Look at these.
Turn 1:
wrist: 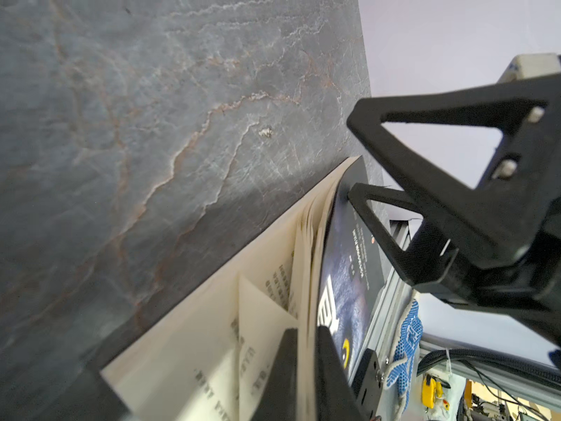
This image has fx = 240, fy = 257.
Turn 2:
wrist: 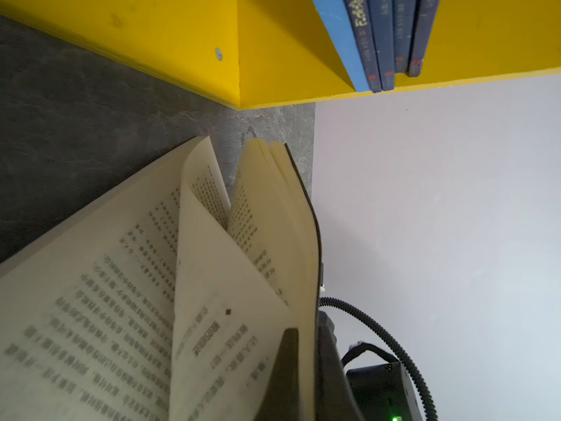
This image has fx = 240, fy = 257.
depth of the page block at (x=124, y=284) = 15.1 cm
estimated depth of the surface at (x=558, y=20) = 13.1 cm
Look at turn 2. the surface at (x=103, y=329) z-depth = 14.0 cm
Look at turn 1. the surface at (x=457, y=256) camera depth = 11.4 cm
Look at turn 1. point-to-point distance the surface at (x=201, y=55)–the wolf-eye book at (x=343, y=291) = 16.8 cm
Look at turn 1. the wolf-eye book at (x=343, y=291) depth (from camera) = 18.3 cm
